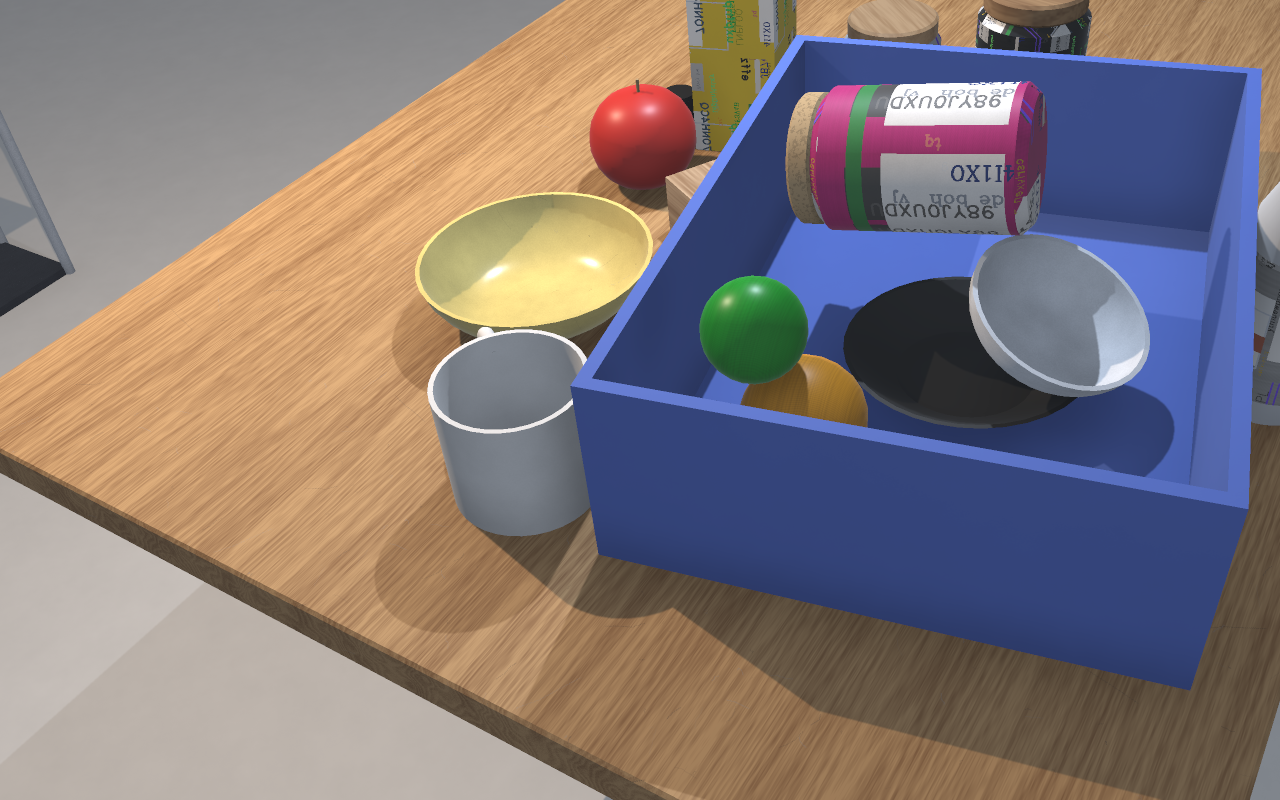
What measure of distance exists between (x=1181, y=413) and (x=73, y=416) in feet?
2.268

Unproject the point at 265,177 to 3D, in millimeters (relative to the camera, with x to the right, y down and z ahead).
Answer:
(-745, -443, 2450)

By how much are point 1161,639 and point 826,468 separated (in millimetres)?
169

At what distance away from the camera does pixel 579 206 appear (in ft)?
2.896

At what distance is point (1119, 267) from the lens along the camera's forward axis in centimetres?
82.2

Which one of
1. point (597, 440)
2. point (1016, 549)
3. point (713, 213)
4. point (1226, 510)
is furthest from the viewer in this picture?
point (713, 213)

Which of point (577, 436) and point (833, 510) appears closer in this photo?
point (833, 510)

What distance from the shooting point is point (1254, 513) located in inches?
25.64

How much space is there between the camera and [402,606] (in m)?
0.657

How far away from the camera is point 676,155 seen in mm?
921

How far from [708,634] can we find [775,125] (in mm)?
371

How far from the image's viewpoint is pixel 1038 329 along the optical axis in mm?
720

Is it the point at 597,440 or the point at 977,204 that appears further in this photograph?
the point at 977,204

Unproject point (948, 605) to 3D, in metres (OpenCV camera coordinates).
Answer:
(0.149, 0.099, 0.596)

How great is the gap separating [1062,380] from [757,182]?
0.237 metres

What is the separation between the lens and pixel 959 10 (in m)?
1.157

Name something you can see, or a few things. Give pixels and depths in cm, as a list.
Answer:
- plate [937, 360]: 76.0 cm
- bowl [1057, 316]: 72.8 cm

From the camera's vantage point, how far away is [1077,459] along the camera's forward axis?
0.689 m
